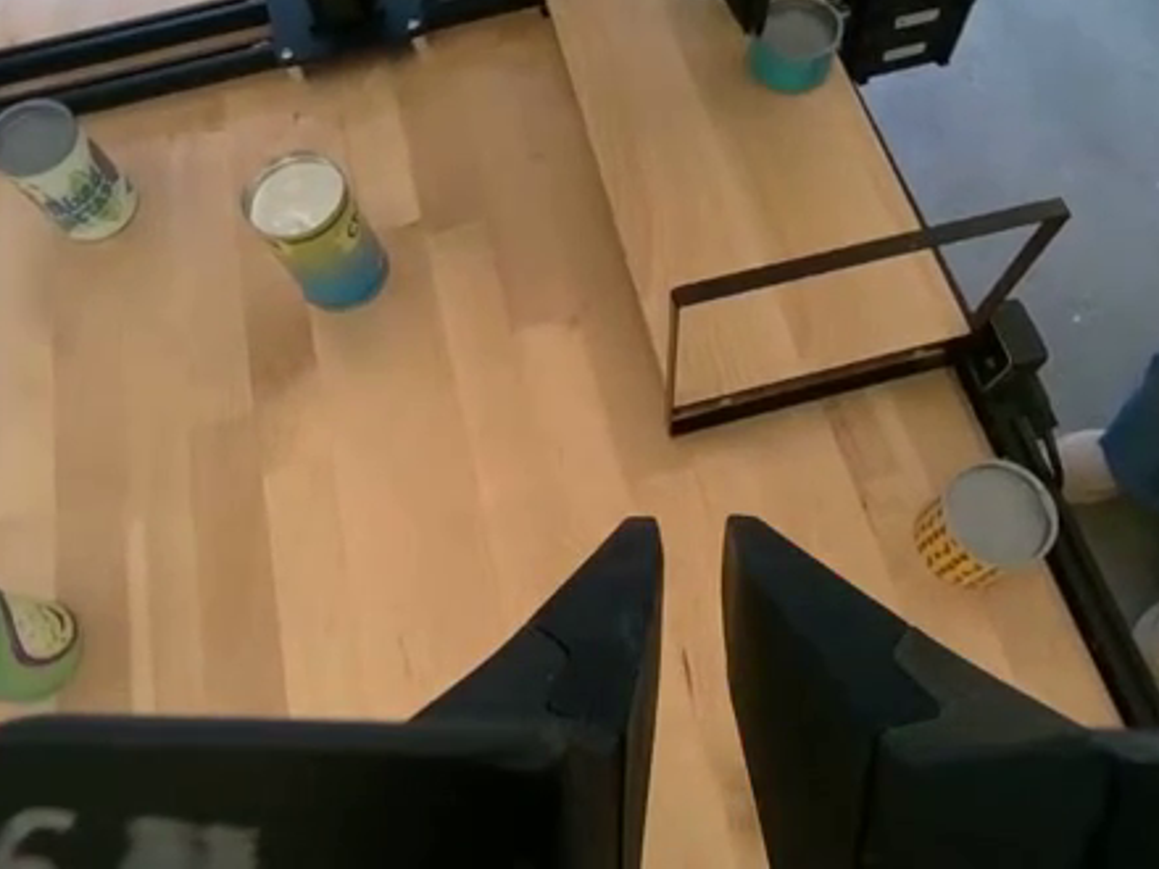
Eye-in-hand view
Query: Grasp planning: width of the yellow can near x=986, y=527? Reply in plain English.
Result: 79 mm, roughly.
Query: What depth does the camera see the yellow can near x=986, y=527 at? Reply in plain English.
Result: Somewhere near 483 mm.
